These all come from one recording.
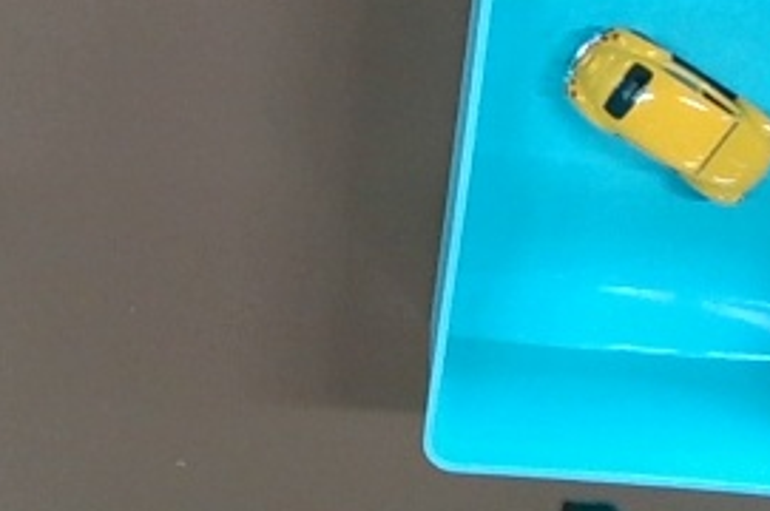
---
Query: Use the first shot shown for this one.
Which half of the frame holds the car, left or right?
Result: Right
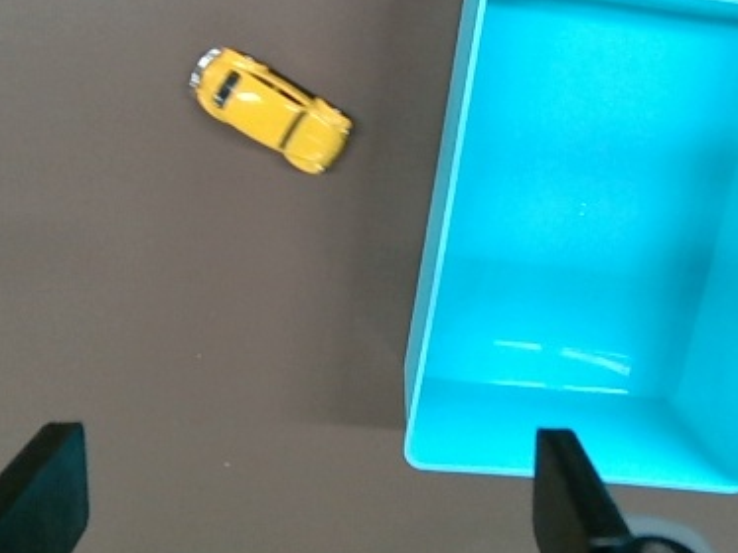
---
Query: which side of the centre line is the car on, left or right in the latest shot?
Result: Left
